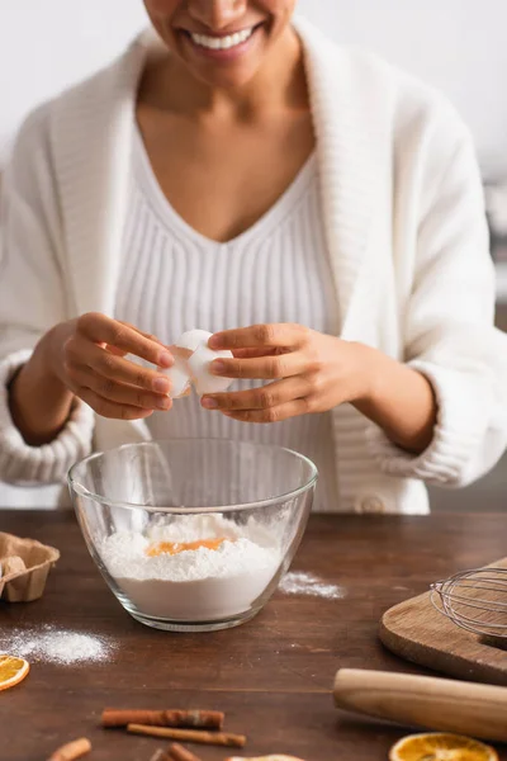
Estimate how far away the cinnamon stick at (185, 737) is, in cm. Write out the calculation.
Edges: (126, 730), (245, 741)
Actual size ≈ 8.0 cm
Size in pixels = √((245 − 126)² + (741 − 730)²) = 120 px
Focal length ≈ 1610 px
Distance = focal length × actual size ÷ size in pixels = 1610 × 8.0 ÷ 120 = 107.3 cm
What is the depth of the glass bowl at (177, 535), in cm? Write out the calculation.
Edges: (68, 485), (316, 485)
Actual size ≈ 19.4 cm
Size in pixels = 316 − 68 = 248 px
Distance = focal length × actual size ÷ size in pixels = 1610 × 19.4 ÷ 248 = 125.9 cm
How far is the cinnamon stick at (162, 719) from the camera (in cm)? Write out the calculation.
Edges: (101, 717), (223, 720)
Actual size ≈ 8.3 cm
Size in pixels = √((223 − 101)² + (720 − 717)²) = 122 px
Distance = focal length × actual size ÷ size in pixels = 1610 × 8.3 ÷ 122 = 109.5 cm
